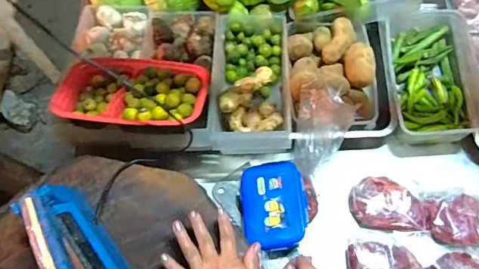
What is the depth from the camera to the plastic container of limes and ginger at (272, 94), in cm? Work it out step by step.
Edge pixels: (251, 16), (250, 154)
Physical size across the line of sight: about 25.1 cm
Size in pixels = sqrt((251 - 250)^2 + (154 - 16)^2) = 138 px
Focal length: about 420 px
Depth = focal length * physical size / size in pixels = 420 * 25.1 / 138 = 76.4 cm
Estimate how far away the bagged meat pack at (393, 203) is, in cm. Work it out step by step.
Edge pixels: (348, 206), (425, 206)
Physical size across the line of sight: about 13.3 cm
Size in pixels = 425 - 348 = 77 px
Depth = focal length * physical size / size in pixels = 420 * 13.3 / 77 = 72.5 cm
